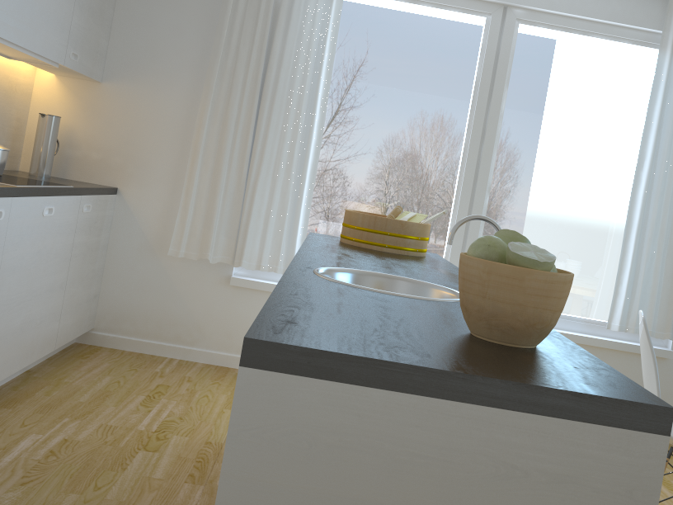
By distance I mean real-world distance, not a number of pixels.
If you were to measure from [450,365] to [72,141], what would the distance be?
3.84 m

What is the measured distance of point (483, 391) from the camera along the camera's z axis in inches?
39.6

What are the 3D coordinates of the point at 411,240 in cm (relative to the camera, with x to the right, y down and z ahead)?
(31, -5, 299)

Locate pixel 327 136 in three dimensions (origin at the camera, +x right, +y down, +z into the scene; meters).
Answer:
(-0.05, -0.71, 4.46)

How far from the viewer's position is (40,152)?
415 centimetres

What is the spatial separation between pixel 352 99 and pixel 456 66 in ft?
2.22

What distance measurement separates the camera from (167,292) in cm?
445

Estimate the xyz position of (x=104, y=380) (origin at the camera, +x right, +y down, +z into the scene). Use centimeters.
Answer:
(-118, 65, 384)

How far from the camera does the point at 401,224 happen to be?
296 cm

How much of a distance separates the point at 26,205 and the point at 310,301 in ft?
7.21

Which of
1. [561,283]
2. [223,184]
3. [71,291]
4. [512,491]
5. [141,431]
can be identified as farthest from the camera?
[223,184]

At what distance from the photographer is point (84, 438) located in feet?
10.0

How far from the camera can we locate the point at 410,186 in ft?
14.7

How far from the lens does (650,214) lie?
4.35 metres

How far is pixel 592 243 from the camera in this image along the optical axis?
452cm

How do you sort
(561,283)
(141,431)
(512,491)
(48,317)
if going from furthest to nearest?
1. (48,317)
2. (141,431)
3. (561,283)
4. (512,491)

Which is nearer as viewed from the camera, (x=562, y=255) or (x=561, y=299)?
(x=561, y=299)

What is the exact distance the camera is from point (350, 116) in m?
4.45

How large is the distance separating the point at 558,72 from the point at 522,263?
3.56 metres

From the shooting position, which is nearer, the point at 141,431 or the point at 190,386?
the point at 141,431

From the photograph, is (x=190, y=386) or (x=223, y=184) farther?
(x=223, y=184)

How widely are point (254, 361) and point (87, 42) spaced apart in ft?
11.5

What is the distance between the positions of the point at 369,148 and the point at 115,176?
153 centimetres
